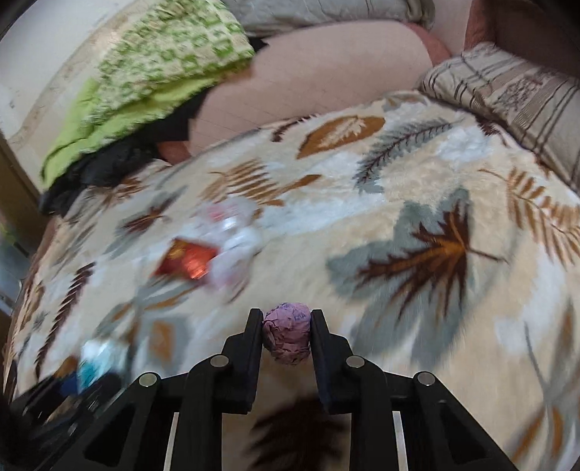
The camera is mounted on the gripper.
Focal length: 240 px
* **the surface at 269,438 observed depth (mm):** 101
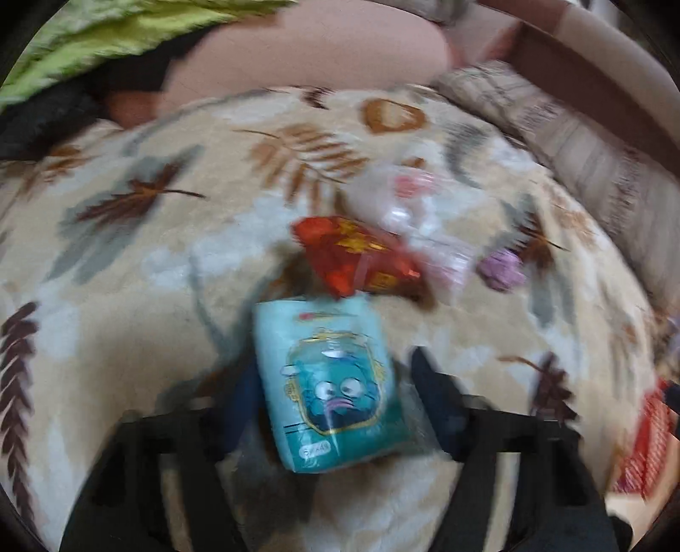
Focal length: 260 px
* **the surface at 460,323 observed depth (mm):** 149
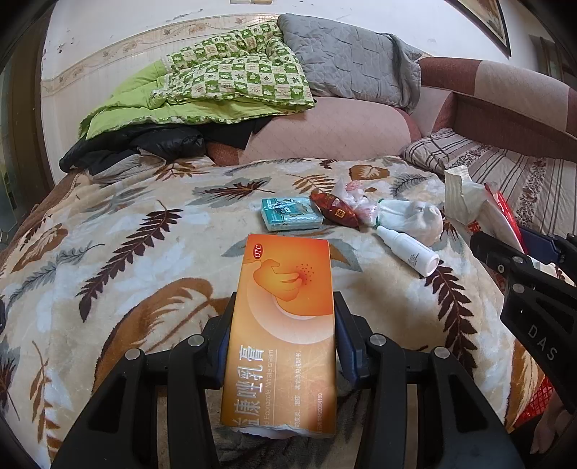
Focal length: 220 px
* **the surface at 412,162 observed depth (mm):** 640
